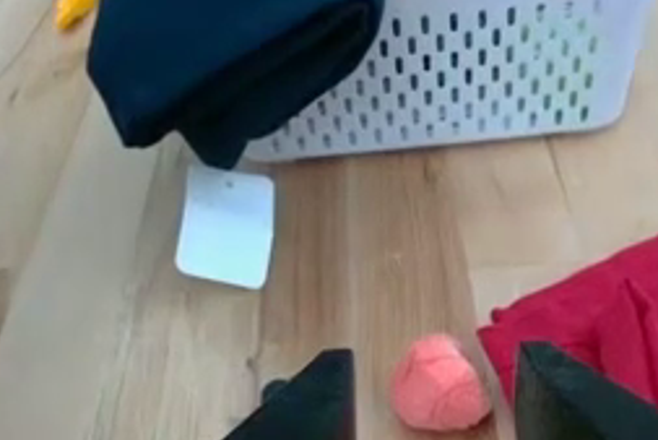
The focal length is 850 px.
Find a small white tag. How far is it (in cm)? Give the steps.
Pixel: (224, 248)
Endpoints: (183, 220), (271, 233)
Span in the image = sqrt((271 - 183)^2 + (233 - 220)^2) = 89 px
Actual span: about 3.4 cm
Depth = focal length * actual span / span in the image = 850 * 3.4 / 89 = 32.5 cm
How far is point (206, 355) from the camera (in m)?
0.298
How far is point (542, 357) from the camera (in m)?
0.102
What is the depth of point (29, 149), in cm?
40.8
